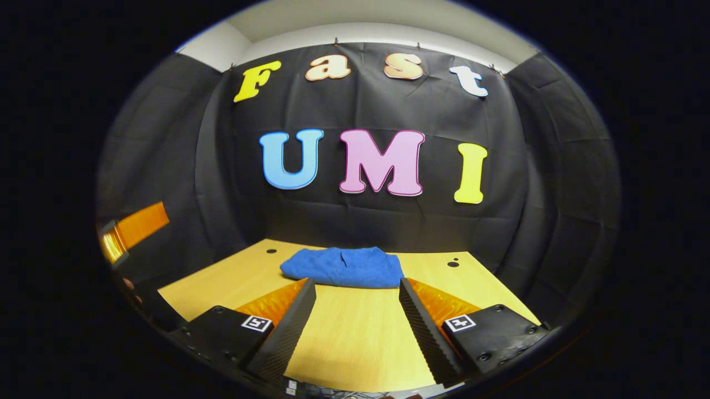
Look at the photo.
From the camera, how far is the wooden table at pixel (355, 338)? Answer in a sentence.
The camera is 29.7 centimetres from the wooden table at pixel (355, 338).

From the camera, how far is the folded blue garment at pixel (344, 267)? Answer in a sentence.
The camera is 66.8 centimetres from the folded blue garment at pixel (344, 267).

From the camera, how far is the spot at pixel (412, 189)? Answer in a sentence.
The camera is 76.1 centimetres from the spot at pixel (412, 189).

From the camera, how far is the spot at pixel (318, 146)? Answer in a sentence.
The camera is 76.5 centimetres from the spot at pixel (318, 146).

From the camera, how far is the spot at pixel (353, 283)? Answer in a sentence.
The camera is 53.7 centimetres from the spot at pixel (353, 283).

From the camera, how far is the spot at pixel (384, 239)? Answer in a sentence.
The camera is 84.1 centimetres from the spot at pixel (384, 239).

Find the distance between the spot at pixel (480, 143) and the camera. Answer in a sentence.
That's 67.5 centimetres.

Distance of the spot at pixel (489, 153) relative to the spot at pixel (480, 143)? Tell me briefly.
Best guess: 7.6 centimetres.

